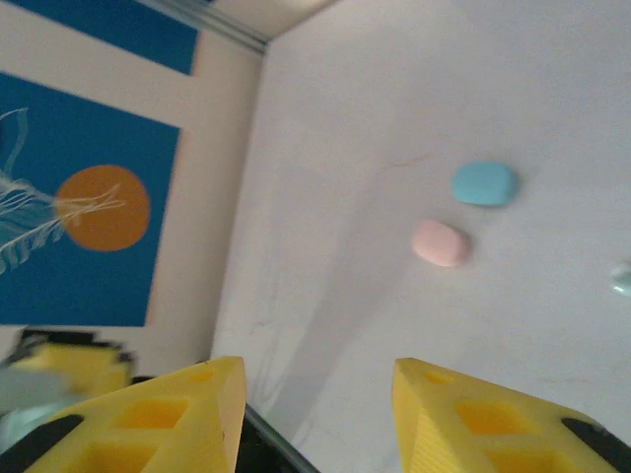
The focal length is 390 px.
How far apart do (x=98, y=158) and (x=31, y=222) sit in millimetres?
157

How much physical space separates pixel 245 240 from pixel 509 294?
0.519 metres

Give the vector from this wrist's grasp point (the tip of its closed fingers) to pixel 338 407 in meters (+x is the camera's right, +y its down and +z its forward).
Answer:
(0.032, 0.189, 0.404)

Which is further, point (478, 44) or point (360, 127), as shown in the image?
point (360, 127)

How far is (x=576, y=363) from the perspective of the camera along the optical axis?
301 mm

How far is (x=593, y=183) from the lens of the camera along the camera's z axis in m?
0.312

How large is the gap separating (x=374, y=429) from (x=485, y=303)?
0.665 ft

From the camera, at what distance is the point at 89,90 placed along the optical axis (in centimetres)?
68.6

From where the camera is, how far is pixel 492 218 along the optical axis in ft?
1.228

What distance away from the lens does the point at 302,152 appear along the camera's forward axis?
2.147ft

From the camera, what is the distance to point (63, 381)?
5.56 inches

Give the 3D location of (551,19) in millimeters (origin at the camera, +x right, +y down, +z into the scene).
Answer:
(224, -202, 358)

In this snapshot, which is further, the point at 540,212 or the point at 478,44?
the point at 478,44

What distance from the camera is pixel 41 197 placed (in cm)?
66.1

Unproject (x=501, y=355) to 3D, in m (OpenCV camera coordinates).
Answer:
(0.171, 0.109, 0.348)

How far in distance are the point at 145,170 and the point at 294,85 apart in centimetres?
33.4

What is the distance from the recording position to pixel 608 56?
1.039ft

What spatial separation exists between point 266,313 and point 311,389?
16.5 cm

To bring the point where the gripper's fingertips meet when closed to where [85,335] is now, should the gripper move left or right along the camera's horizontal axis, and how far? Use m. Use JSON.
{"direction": "left", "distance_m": 0.145}

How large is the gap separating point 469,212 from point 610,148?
126mm

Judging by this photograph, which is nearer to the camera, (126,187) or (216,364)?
(216,364)

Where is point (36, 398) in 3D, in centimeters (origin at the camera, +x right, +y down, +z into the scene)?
(-9.2, 5.4, 12.7)

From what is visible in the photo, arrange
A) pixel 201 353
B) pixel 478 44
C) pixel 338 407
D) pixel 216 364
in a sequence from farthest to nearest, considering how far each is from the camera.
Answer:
1. pixel 201 353
2. pixel 338 407
3. pixel 478 44
4. pixel 216 364

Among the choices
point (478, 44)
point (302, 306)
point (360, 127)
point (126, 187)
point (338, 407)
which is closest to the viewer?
point (478, 44)

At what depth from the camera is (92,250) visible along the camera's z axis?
0.712m

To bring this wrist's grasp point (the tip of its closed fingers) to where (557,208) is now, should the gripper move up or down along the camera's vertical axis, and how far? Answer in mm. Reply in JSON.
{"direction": "up", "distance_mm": 57}

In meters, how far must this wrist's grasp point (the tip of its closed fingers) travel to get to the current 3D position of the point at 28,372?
0.118
